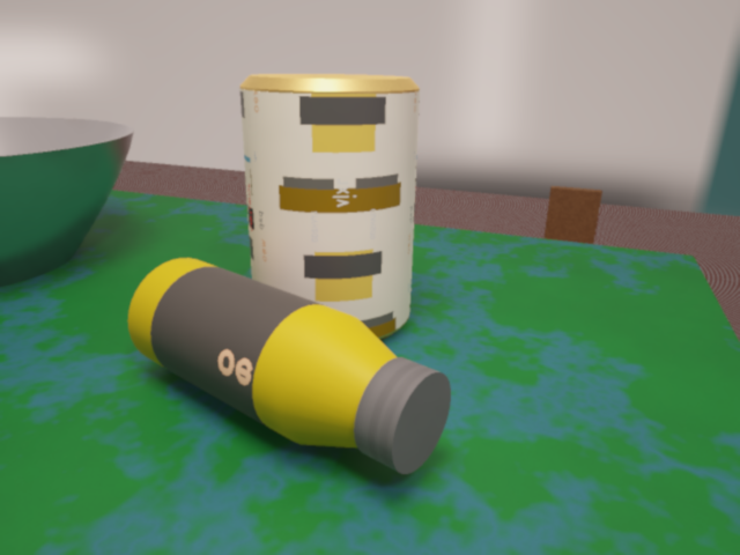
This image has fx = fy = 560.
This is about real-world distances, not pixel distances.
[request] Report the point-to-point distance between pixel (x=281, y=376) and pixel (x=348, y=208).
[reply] 0.079 meters.
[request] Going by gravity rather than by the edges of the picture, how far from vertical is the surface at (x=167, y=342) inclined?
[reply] 7 degrees.
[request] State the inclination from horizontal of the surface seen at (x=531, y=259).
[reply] 0 degrees.
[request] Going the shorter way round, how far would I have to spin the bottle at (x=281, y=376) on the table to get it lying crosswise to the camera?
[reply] 38 degrees.
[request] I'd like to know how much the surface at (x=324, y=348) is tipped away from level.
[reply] 33 degrees.
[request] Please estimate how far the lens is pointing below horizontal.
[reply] 21 degrees.
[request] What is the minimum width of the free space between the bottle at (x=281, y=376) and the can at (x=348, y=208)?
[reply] 0.010 meters.
